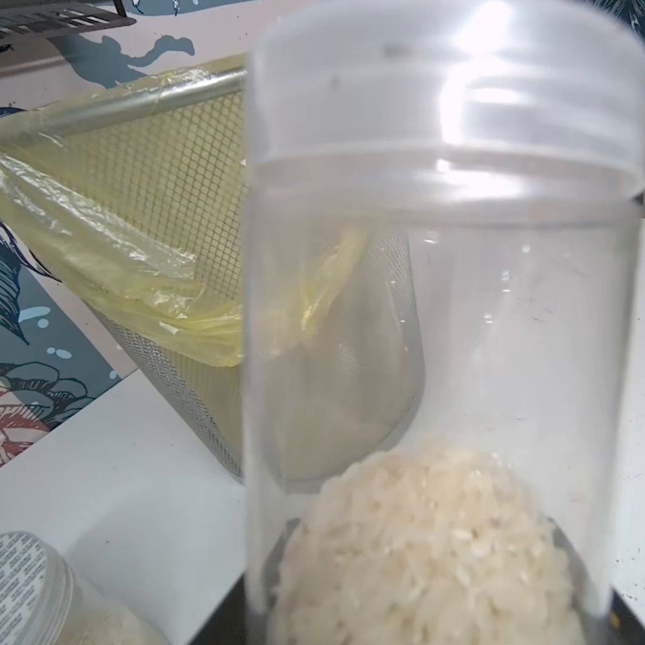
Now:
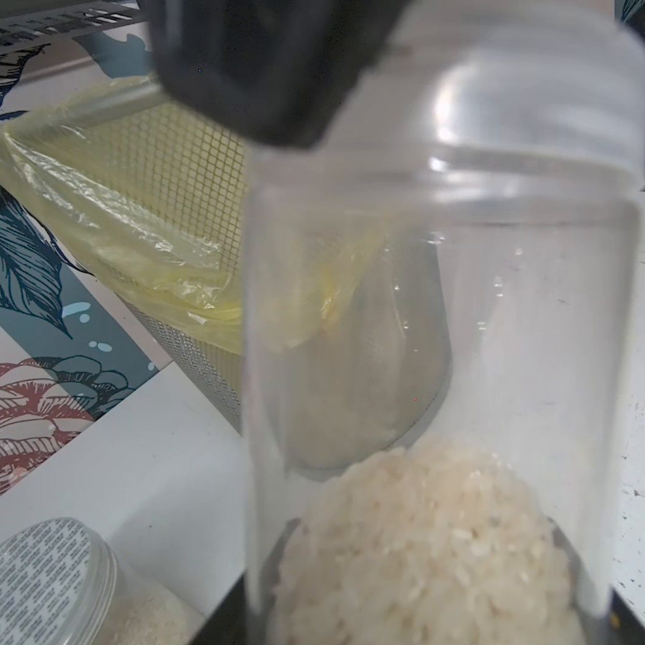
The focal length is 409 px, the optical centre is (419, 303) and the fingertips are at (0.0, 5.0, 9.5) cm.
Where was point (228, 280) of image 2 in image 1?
[202, 291]
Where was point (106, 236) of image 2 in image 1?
[78, 243]
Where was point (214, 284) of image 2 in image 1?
[188, 294]
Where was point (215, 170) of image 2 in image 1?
[194, 183]
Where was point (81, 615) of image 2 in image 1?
[35, 633]
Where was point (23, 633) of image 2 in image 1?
out of view
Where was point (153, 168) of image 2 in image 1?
[131, 178]
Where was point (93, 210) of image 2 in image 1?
[66, 217]
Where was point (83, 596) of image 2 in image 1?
[36, 612]
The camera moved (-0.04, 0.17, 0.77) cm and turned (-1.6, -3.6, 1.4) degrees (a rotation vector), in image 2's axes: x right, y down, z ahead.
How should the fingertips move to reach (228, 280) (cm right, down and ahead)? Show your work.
Same point in image 1: (202, 291)
Lens distortion: small
With the camera's turn undone = (202, 291) rotated by (1.6, 3.6, -1.4) degrees = (233, 285)
Parallax in x = 233 - 228 = 5 px, too small to triangulate
Depth ≈ 21.2 cm
Right of the camera = (x - centre x) · depth / focal length = (228 - 419) · 21.2 / 409 = -9.9 cm
Down from the camera = (y - centre y) · depth / focal length = (280 - 303) · 21.2 / 409 = -1.2 cm
From the fingertips = (right, down, depth) - fingertips = (-9.9, -1.2, 21.2) - (0.0, 5.0, 9.5) = (-9.9, -6.2, 11.7) cm
Between the fingers? no
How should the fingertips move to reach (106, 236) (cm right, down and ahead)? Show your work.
Same point in image 1: (78, 243)
Lens distortion: small
With the camera's turn undone = (78, 243) rotated by (1.6, 3.6, -1.4) degrees = (117, 242)
Parallax in x = 117 - 106 = 11 px
Pixels from centre = 117 - 419 = -302 px
Depth = (focal length · move right - pixels from centre · move ahead) / parallax = (409 · (-0.04) - (-302) · 0.77) / 11 = (-16.36 - (-232.54)) / 11 = 216.18 / 11 = 19.7 cm
Right of the camera = (x - centre x) · depth / focal length = (106 - 419) · 19.7 / 409 = -15.1 cm
Down from the camera = (y - centre y) · depth / focal length = (236 - 303) · 19.7 / 409 = -3.2 cm
From the fingertips = (right, down, depth) - fingertips = (-15.1, -3.2, 19.7) - (0.0, 5.0, 9.5) = (-15.1, -8.2, 10.2) cm
Between the fingers? no
